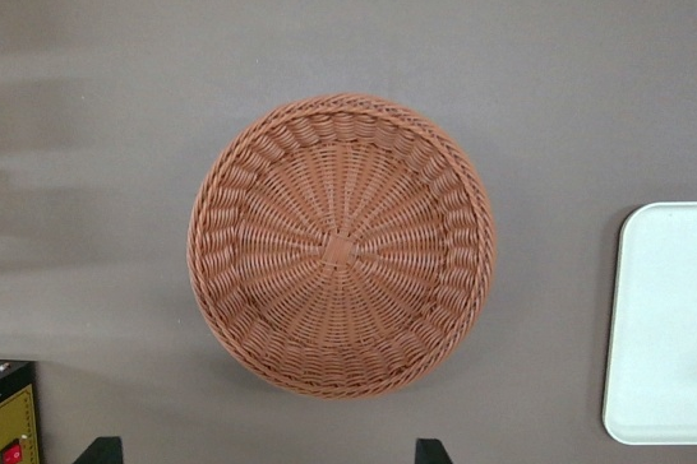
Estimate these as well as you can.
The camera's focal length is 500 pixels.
Query: is the round reddish-brown wicker basket over 7 inches wide
Return a boolean.
Result: true
Query: Estimate the distance from the camera to the round reddish-brown wicker basket. Answer in inches.
Result: 20.1
